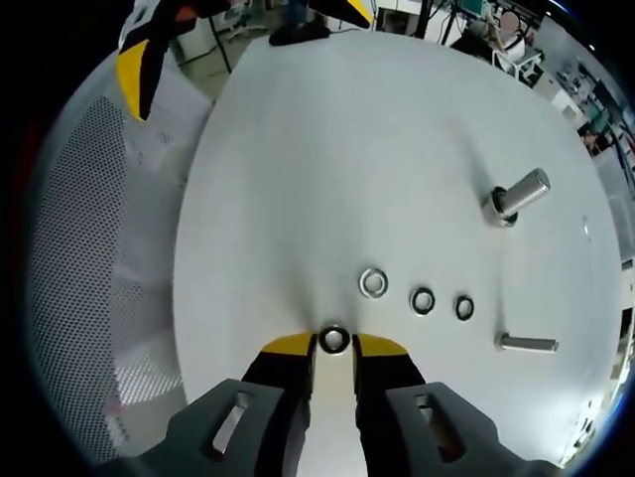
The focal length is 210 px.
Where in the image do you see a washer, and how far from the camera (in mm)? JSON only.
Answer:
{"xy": [334, 339], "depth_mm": 124}

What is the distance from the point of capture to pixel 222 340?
0.409 ft

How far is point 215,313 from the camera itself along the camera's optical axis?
13.0 centimetres

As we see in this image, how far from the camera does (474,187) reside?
15.4 cm

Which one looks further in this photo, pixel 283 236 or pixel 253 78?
pixel 253 78

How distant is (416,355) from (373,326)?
39 mm

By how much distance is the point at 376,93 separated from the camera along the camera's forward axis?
0.621 ft

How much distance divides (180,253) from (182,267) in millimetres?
12

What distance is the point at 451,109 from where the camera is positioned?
0.186 metres

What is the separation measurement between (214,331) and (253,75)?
310 mm

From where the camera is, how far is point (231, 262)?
14.0cm

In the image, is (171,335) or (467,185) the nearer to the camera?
(171,335)

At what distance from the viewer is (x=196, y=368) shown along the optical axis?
118mm

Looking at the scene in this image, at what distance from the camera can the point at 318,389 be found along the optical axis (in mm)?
115

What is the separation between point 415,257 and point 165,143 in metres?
0.261

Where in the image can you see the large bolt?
[516, 195]

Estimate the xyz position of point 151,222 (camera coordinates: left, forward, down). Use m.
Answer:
(0.165, 0.147, -0.019)

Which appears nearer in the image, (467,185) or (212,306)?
(212,306)

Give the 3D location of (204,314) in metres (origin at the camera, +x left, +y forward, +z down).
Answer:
(0.089, 0.130, 0.053)
